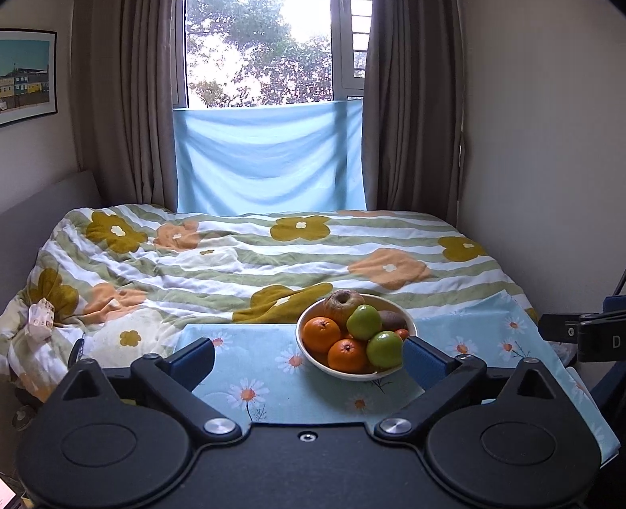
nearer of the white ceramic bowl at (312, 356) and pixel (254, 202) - the white ceramic bowl at (312, 356)
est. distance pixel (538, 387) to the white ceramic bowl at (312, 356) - 39 centimeters
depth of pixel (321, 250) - 116 centimeters
